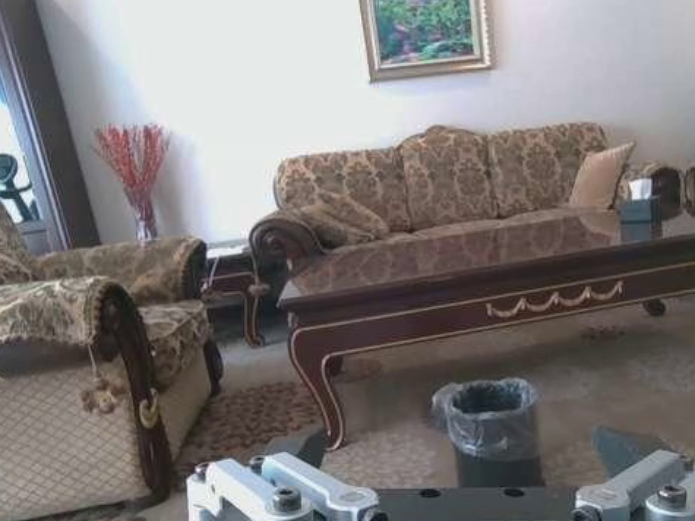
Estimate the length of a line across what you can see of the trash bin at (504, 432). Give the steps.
Actual span ~ 20.8 cm
Edges: (449, 438), (537, 430)
Apparent span = sqrt((537 - 449)**2 + (438 - 430)**2) = 88 px
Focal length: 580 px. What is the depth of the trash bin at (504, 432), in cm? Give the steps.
Depth = focal length * actual span / apparent span = 580 * 20.8 / 88 = 137.1 cm
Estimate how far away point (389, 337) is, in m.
1.767
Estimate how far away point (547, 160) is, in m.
3.537
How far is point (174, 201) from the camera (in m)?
3.577
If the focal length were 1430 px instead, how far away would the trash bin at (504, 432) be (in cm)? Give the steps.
Depth = focal length * actual span / apparent span = 1430 * 20.8 / 88 = 338.0 cm
